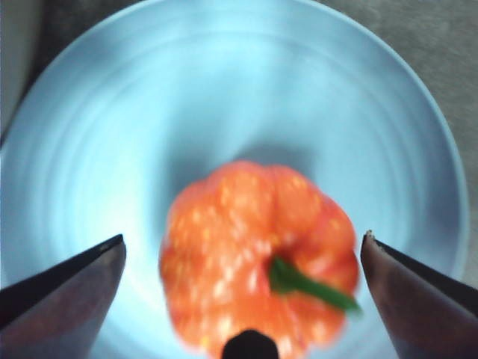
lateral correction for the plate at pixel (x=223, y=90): Left
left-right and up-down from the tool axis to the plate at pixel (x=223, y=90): Left: 1.0cm and up: 5.3cm
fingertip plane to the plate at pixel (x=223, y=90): 5.5cm
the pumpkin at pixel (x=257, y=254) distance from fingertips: 2.1cm
